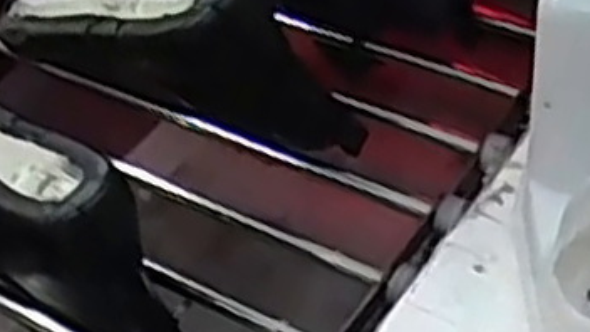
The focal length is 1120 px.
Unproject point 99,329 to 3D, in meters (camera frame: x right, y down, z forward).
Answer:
(-0.112, 0.094, 0.643)

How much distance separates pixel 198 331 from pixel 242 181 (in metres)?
0.16

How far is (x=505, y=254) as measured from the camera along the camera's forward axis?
596 millimetres

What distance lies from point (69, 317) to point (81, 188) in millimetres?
100

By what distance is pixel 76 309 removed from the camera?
644 mm

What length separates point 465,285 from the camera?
23.16 inches

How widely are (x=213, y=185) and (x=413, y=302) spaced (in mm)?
381

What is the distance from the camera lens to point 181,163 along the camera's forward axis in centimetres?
95.1

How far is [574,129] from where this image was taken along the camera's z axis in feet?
1.76

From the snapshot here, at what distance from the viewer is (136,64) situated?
28.21 inches

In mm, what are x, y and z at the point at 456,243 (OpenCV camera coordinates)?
(87, 42, 606)

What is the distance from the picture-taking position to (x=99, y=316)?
0.64 meters

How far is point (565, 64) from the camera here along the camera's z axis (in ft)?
1.69

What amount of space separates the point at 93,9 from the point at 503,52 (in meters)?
0.28

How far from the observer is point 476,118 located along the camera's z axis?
0.77 meters

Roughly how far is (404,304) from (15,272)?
220 mm

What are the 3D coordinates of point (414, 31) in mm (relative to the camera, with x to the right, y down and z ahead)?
(82, -92, 768)
